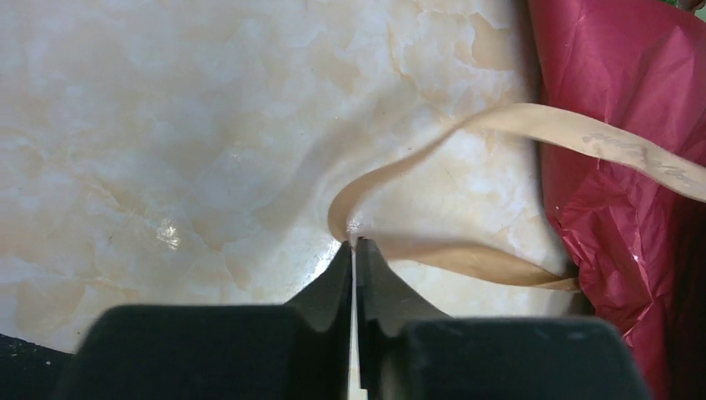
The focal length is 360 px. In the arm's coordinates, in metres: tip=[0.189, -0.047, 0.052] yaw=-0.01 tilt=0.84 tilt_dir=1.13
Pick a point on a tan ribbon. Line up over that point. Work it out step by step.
Tan ribbon: pixel (575, 128)
Going straight down, the gripper lands at: (325, 227)
Gap right in the picture ≈ 0.122 m
Gap up in the picture ≈ 0.052 m
Picture right, in the arm's axes = (cos(yaw), sin(yaw)) = (cos(-0.01), sin(-0.01)) = (1.000, -0.010)
Picture up, in the arm's axes = (-sin(yaw), cos(yaw)) = (0.010, 1.000)
Move = gap right × picture right + gap up × picture up = 0.122 × (1.000, -0.010) + 0.052 × (0.010, 1.000) = (0.123, 0.051) m
Target = tip + move = (0.189, -0.047) + (0.123, 0.051) = (0.312, 0.004) m
Length of the move = √(0.123² + 0.051²) = 0.133 m
Lined up to begin with (within 0.02 m)? 0.133 ≥ 0.02, so no
